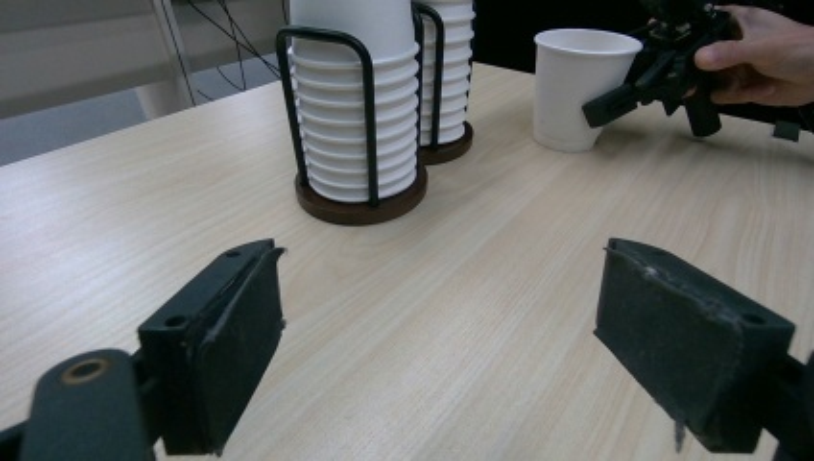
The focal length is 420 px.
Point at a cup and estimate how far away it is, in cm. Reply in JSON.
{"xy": [586, 56], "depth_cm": 33.1}
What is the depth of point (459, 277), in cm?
25.3
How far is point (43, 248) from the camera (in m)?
0.276
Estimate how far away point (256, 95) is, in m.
0.490
